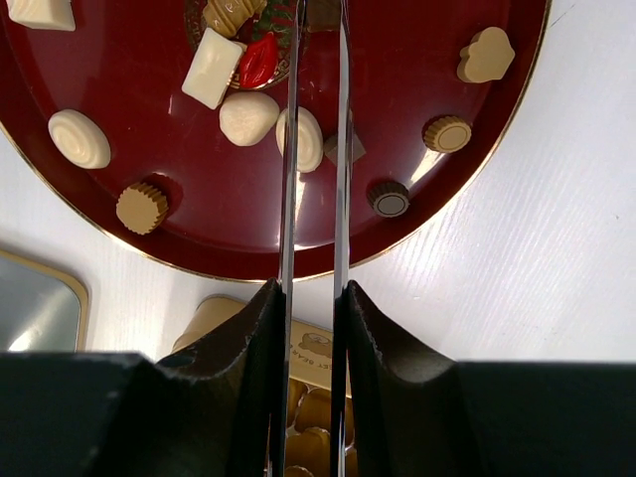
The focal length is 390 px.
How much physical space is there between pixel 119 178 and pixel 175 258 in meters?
0.06

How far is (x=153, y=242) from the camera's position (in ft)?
0.82

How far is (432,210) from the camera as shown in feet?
0.74

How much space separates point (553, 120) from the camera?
0.740ft

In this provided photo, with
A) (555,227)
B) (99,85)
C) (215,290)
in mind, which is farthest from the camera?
(215,290)

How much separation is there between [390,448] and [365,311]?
0.06 meters

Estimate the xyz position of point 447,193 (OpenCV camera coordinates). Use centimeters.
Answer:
(7.4, -2.6, 22.4)

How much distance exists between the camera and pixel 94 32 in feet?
0.71

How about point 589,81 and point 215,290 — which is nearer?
point 589,81

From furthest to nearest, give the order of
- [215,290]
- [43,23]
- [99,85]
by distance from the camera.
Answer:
[215,290] > [99,85] > [43,23]

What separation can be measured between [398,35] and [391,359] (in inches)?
7.61

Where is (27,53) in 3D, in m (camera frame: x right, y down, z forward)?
(-0.169, -0.107, 0.223)

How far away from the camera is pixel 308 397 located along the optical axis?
0.26m

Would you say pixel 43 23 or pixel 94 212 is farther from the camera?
pixel 94 212

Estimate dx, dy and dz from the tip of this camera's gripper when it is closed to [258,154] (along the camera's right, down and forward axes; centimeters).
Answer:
(-3.5, -6.9, 9.0)

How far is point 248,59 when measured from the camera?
0.21 m

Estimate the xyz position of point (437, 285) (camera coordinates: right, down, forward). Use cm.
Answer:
(8.3, 3.3, 27.3)

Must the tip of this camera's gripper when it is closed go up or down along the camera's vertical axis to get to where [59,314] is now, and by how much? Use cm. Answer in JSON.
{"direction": "down", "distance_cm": 4.1}

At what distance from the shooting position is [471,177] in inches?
8.43

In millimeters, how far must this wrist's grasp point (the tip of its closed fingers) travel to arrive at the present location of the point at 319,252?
107

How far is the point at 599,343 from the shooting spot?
285mm

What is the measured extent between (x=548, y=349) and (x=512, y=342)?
2.8cm

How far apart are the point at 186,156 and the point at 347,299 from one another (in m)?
0.17

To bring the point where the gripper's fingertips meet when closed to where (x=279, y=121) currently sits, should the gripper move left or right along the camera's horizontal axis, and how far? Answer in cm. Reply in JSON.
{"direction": "left", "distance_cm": 2.0}

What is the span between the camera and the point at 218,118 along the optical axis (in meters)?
0.23

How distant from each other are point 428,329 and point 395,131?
0.15 m
